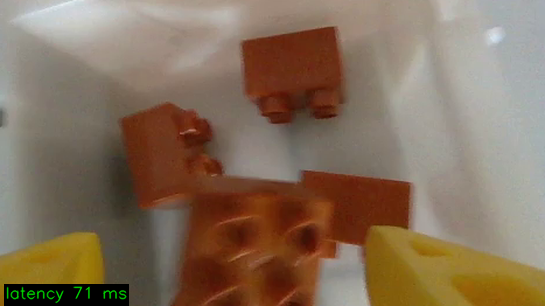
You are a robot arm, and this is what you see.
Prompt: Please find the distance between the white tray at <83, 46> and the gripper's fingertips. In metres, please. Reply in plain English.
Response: From the end effector fingertips to the white tray at <83, 46> it is 0.080m.

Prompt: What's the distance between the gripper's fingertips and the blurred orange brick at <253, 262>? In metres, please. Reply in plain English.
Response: The gap from the gripper tips to the blurred orange brick at <253, 262> is around 0.032m.

